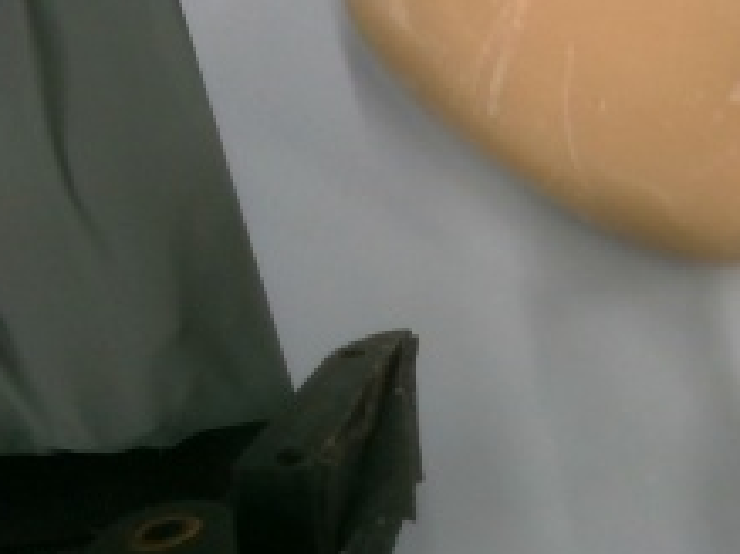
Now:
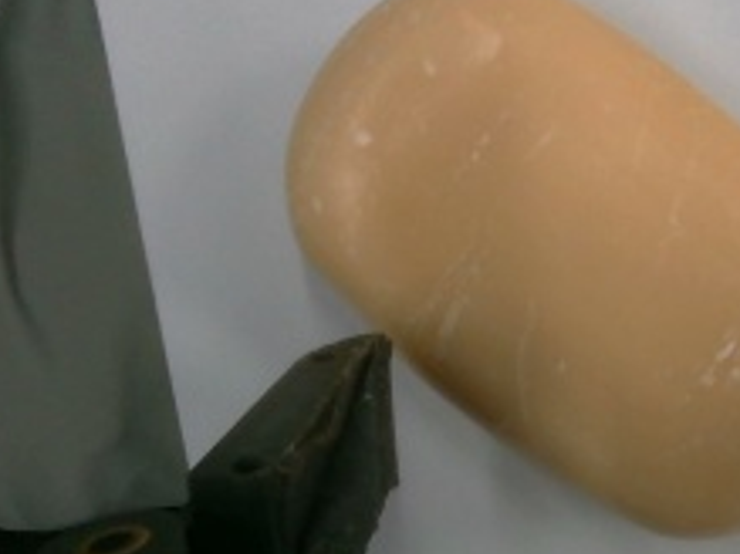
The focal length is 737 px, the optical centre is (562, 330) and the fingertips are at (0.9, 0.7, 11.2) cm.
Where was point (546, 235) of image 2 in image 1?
out of view
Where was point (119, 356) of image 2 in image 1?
[171, 234]
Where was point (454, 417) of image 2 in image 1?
[500, 187]
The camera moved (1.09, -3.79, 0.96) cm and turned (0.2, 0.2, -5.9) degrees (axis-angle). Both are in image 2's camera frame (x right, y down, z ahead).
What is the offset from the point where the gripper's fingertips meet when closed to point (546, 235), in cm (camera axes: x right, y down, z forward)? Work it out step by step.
Match in image 1: out of view, so can't triangulate
Depth ≈ 9.7 cm
Right of the camera = (x - centre x) · depth / focal length = (546 - 562) · 9.7 / 737 = -0.2 cm
Down from the camera = (y - centre y) · depth / focal length = (235 - 330) · 9.7 / 737 = -1.3 cm
From the fingertips = (right, down, depth) - fingertips = (-0.2, -1.3, 9.7) - (0.9, 0.7, 11.2) = (-1.1, -2.0, -1.5) cm
Between the fingers? no
